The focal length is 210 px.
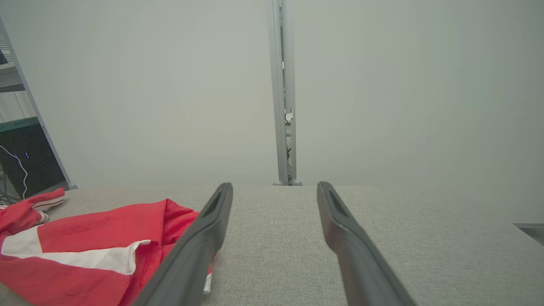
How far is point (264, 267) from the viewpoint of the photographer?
0.255 metres

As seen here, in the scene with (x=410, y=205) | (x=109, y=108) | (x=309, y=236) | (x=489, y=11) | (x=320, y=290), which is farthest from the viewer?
(x=109, y=108)

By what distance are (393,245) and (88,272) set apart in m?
0.365

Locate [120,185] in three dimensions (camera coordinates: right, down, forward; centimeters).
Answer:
(-63.2, 6.5, 86.7)

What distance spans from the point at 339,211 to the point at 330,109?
0.632 metres

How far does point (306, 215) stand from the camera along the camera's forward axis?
35.3 cm

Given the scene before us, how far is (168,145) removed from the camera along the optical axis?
30.51 inches

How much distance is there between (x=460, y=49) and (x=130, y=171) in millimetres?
1173

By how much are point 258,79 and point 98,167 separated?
2.481 ft

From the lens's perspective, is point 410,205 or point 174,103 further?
point 174,103

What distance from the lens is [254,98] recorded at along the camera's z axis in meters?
0.680

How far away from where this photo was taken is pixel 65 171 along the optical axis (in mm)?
882

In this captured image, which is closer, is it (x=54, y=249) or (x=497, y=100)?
(x=54, y=249)

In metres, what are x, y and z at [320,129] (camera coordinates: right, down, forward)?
(0.162, -0.132, 0.689)

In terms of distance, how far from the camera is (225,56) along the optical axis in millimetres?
648

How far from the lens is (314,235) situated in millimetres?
305

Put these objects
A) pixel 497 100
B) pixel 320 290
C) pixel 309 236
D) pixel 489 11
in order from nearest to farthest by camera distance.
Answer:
pixel 320 290 → pixel 309 236 → pixel 489 11 → pixel 497 100

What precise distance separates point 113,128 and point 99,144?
105mm

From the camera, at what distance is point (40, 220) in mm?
362

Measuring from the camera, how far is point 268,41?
619 mm

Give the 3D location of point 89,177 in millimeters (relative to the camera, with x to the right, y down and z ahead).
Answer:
(-783, 35, 880)

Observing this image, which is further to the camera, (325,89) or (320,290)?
(325,89)

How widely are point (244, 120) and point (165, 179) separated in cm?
40.6
